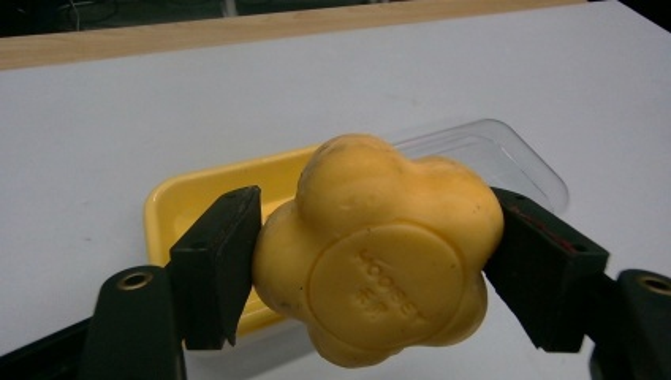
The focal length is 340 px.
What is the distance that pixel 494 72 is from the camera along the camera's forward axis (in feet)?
1.610

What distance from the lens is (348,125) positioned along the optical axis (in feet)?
1.373

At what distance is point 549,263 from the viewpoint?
75 mm

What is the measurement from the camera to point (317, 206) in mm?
75

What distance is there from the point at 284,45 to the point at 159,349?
0.498 meters

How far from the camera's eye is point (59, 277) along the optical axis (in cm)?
27.4

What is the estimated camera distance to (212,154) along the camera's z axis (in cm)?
36.9

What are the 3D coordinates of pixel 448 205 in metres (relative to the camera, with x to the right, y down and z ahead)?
(0.025, 0.003, 0.076)

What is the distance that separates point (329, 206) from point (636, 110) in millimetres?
576

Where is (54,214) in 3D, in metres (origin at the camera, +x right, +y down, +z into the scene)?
(-0.251, 0.022, 0.304)

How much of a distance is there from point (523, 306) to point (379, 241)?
42mm

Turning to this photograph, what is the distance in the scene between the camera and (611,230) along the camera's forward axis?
360 mm

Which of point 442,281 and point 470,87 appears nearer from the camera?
point 442,281

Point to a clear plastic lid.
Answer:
[507,155]

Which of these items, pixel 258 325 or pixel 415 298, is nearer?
pixel 415 298

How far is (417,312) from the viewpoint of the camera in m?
0.078

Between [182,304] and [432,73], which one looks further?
[432,73]

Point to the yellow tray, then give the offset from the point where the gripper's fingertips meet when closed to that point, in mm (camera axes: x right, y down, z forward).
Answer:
(197,197), offset (-133, -1, 191)

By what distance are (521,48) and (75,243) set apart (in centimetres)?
61.9
